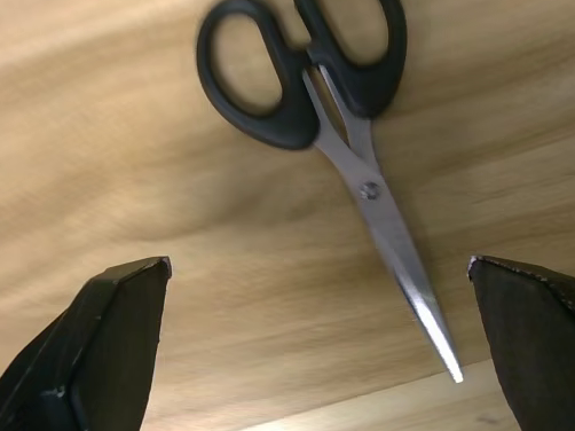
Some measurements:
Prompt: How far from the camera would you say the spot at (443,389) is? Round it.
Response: 13 centimetres

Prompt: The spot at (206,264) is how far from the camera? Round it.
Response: 14 centimetres

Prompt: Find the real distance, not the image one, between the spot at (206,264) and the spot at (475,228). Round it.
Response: 8 centimetres

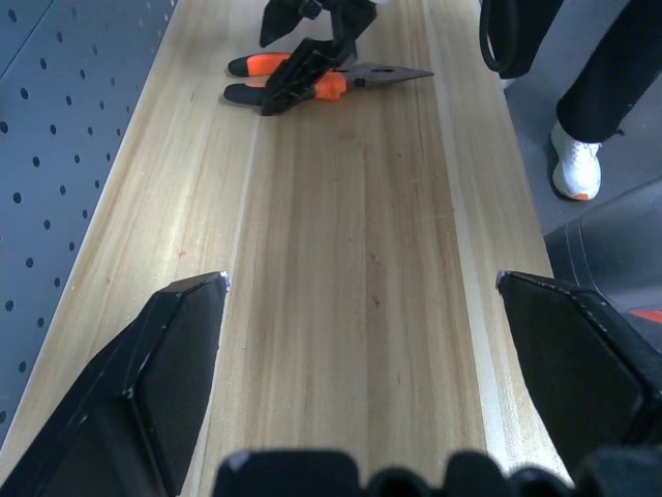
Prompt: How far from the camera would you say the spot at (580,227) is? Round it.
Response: 35 centimetres

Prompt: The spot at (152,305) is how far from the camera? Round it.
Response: 8 centimetres

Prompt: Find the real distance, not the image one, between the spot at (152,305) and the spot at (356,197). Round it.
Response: 21 centimetres

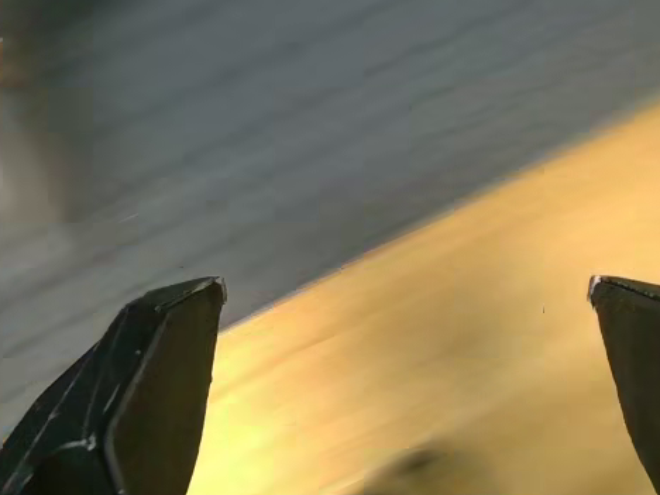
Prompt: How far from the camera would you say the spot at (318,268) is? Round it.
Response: 29 centimetres

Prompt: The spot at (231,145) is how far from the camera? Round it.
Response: 23 centimetres

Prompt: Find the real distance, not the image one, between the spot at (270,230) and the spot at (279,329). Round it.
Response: 5 centimetres

